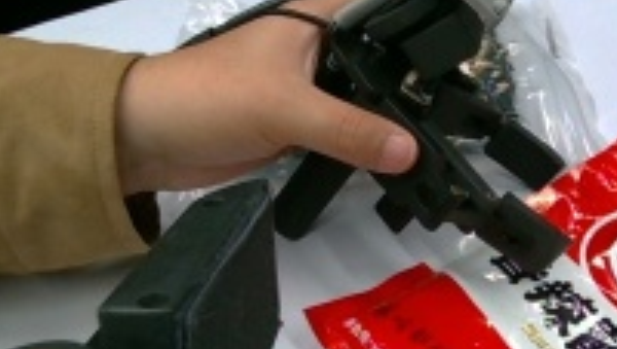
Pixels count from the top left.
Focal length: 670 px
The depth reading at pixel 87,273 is 0.373 m.
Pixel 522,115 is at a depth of 0.385 m.
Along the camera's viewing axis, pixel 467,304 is 0.291 m out.
